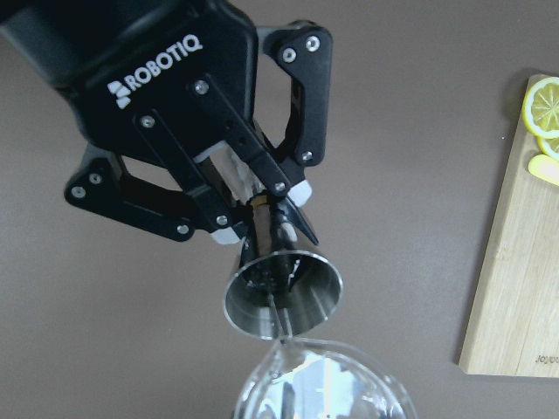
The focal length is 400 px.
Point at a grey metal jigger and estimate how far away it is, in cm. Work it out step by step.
Location: (284, 290)
Edge pixels: (239, 257), (341, 292)
Size in pixels = √((341 - 239)² + (292 - 257)²) = 108 px
Real size ≈ 4.4 cm
Depth = focal length · real size / size in pixels = 400 · 4.4 / 108 = 16.3 cm
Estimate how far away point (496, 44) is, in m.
0.401
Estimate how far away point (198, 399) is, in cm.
43.2
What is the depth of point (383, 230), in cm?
42.4
